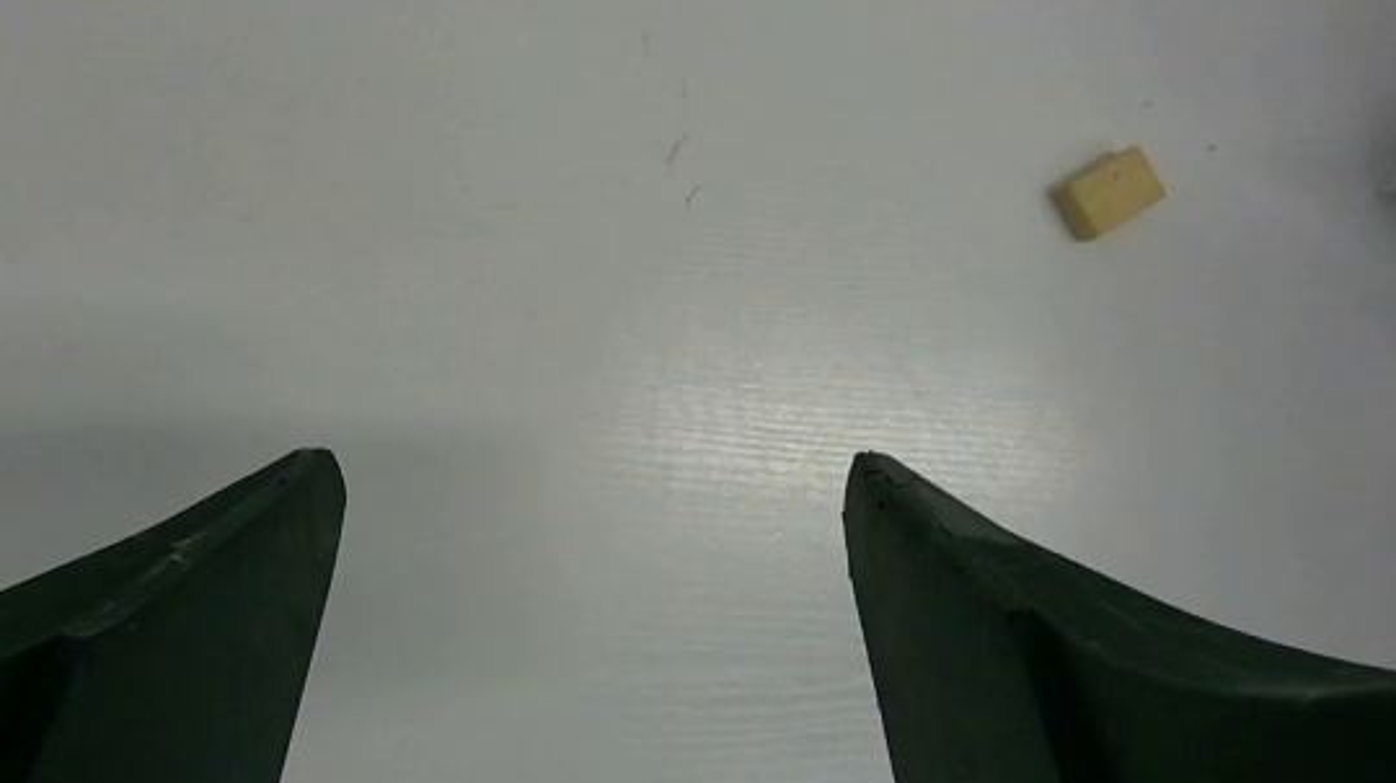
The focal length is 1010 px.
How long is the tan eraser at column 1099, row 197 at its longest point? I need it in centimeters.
I make the tan eraser at column 1099, row 197 about 3.6 centimeters.
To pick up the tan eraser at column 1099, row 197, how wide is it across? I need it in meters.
My estimate is 0.024 meters.
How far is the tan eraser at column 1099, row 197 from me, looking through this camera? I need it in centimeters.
I'd say 35.6 centimeters.
